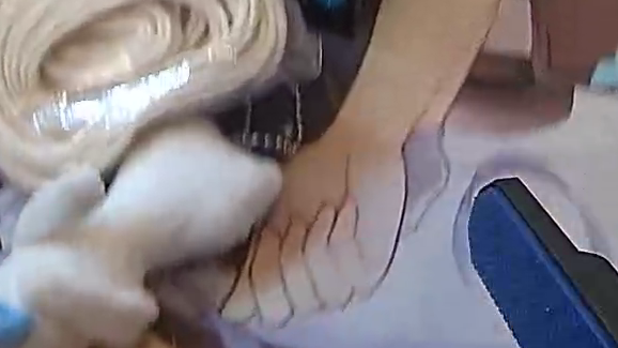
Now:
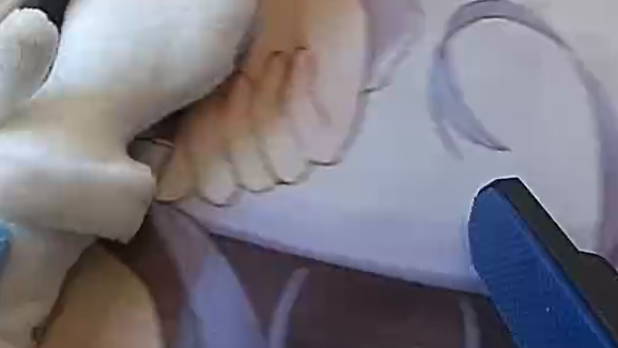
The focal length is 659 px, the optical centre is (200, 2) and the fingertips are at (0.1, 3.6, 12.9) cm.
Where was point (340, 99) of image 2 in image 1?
[377, 239]
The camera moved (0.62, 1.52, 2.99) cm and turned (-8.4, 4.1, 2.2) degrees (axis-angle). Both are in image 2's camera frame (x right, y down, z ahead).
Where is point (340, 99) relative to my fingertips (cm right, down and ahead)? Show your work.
Match in image 1: (377, 239)
Lens distortion: too large to triangulate
Estimated depth ≈ 13.9 cm
Right of the camera = (x − centre x) × depth / focal length = (340 − 200) × 13.9 / 659 = 3.0 cm
Down from the camera = (y − centre y) × depth / focal length = (99 − 2) × 13.9 / 659 = 2.0 cm
Offset = (right, down, depth) − fingertips = (3.0, 2.0, 13.9) − (0.1, 3.6, 12.9) = (2.9, -1.6, 1.0) cm
Would closing now pinch that exact spot? maybe
